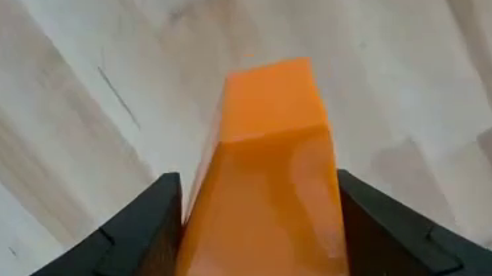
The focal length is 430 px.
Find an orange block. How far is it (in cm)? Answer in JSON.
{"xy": [262, 255], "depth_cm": 8.9}
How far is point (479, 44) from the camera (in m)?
0.223
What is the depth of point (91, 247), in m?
0.068
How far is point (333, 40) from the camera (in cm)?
22.0
